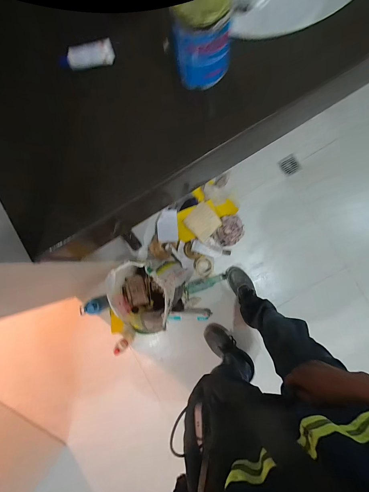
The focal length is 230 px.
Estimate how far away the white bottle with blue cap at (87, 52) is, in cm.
49.7
